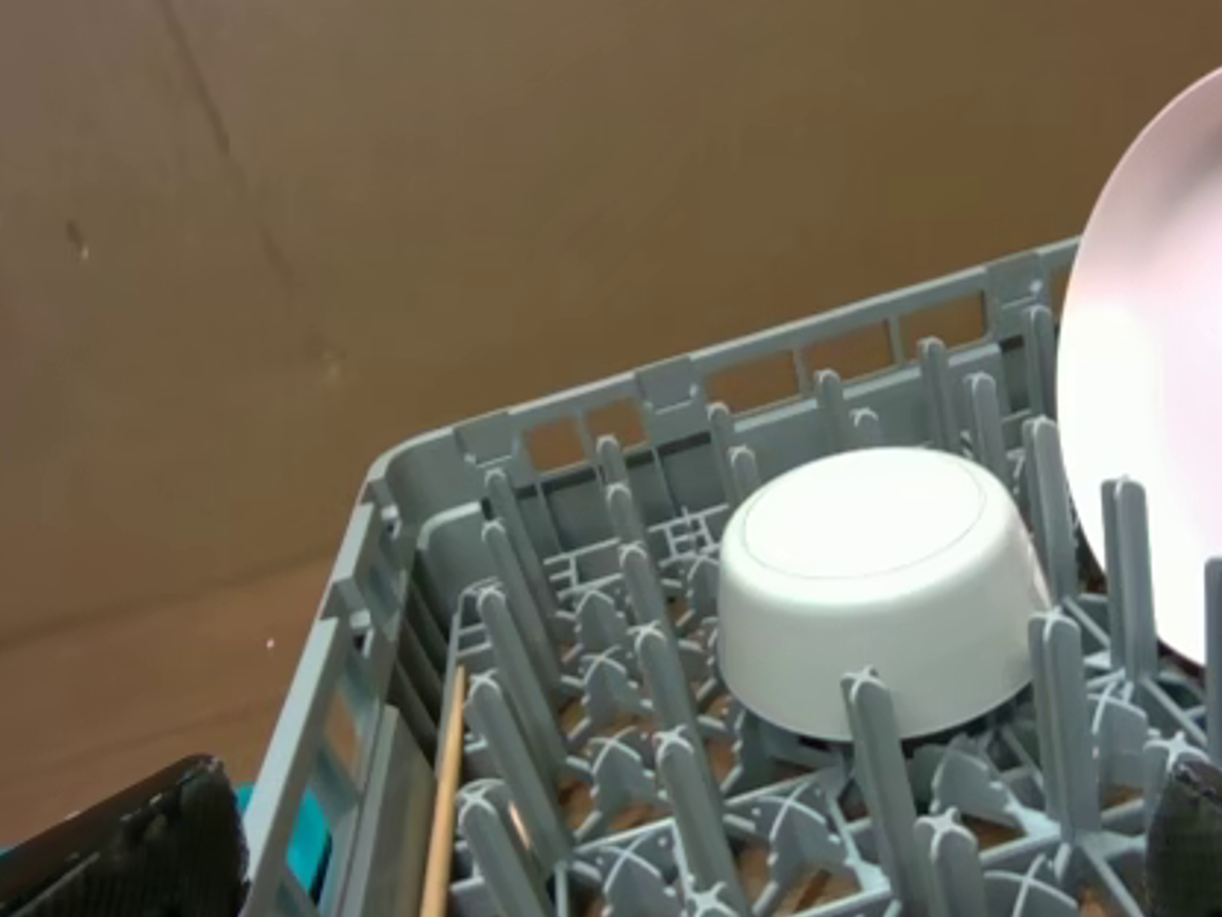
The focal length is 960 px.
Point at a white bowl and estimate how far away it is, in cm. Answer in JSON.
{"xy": [879, 565], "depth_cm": 28.4}
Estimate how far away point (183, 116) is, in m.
0.515
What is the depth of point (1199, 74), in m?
0.562
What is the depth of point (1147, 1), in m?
0.544
